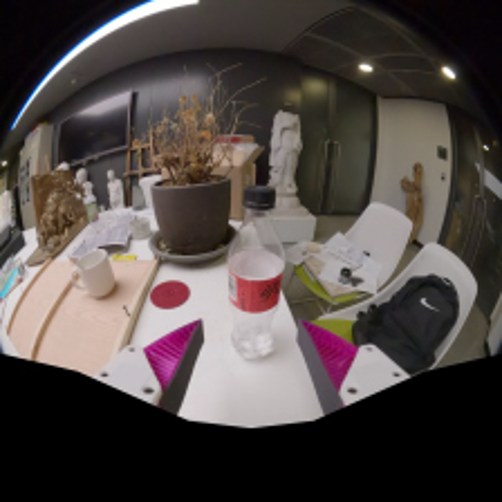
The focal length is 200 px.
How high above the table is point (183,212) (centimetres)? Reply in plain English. It's 13.7 cm up.
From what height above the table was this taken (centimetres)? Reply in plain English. The camera is at 27.8 cm.
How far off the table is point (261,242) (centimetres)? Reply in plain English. Its height is 19.3 cm.
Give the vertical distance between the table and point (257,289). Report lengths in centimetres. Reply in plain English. Its height is 14.6 cm.
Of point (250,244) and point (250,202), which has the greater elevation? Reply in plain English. Point (250,202) is higher.
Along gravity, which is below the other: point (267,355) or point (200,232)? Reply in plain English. It's point (267,355).
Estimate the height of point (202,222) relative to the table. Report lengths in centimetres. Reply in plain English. Its height is 10.6 cm.
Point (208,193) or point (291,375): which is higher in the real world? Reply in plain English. It's point (208,193).
